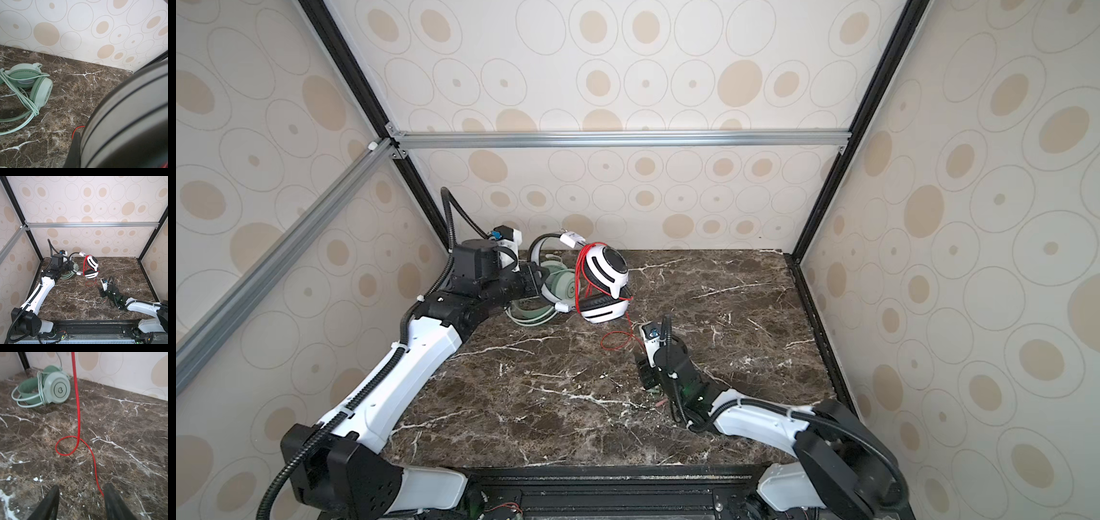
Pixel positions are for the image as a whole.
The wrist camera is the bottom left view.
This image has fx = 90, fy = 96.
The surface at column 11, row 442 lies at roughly 27 cm from the camera.
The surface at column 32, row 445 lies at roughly 27 cm from the camera.
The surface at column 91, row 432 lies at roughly 30 cm from the camera.
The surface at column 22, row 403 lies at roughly 38 cm from the camera.
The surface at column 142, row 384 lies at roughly 42 cm from the camera.
